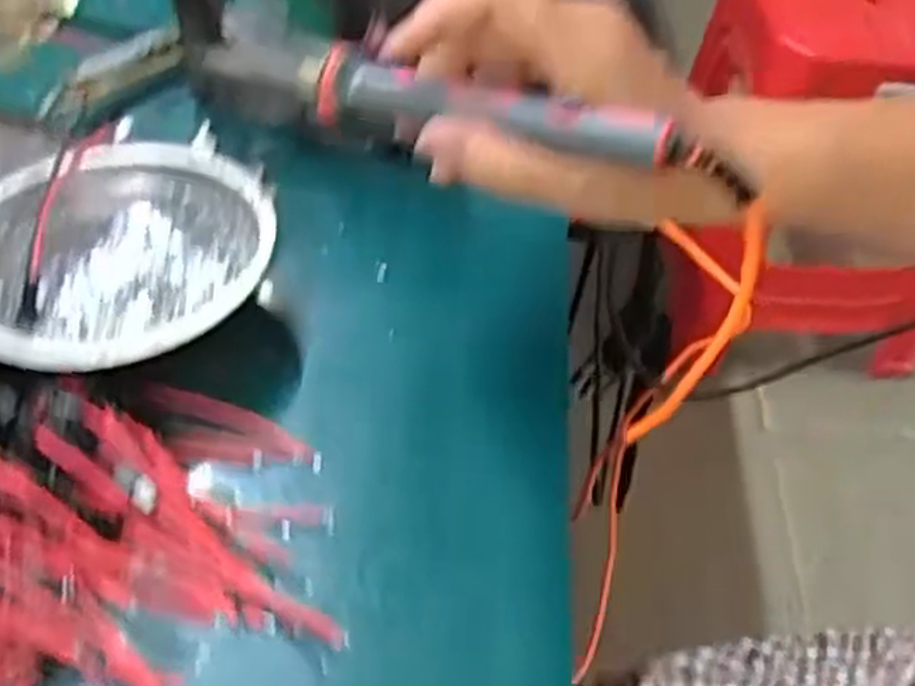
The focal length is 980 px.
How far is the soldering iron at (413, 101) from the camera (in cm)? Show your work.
Edges: (197, 56), (683, 149)
True size parallel to the image plane ≈ 18.3 cm
Size in pixels = sqrt((683 - 197)^2 + (149 - 56)^2) = 495 px
Depth = focal length * true size / size in pixels = 980 * 18.3 / 495 = 36.2 cm
